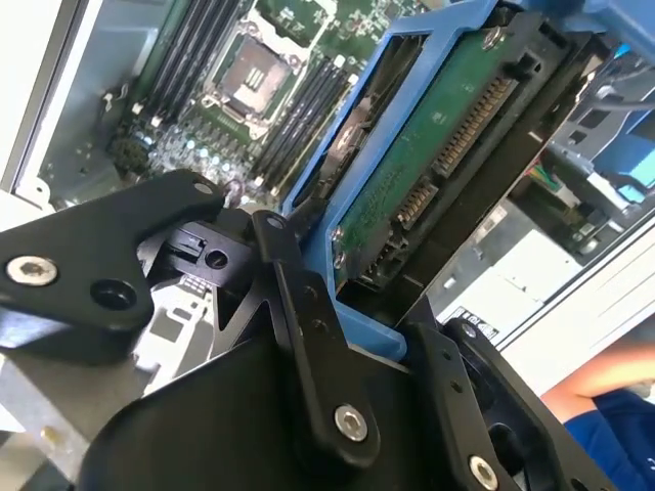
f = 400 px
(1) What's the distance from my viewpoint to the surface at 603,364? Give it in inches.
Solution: 30.6 in
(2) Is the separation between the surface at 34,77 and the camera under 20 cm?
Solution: No
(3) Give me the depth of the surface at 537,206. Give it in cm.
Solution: 39.0 cm
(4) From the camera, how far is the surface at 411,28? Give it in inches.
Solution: 5.7 in
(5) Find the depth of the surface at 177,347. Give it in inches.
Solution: 22.6 in
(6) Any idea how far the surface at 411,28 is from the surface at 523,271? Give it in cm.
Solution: 24.6 cm
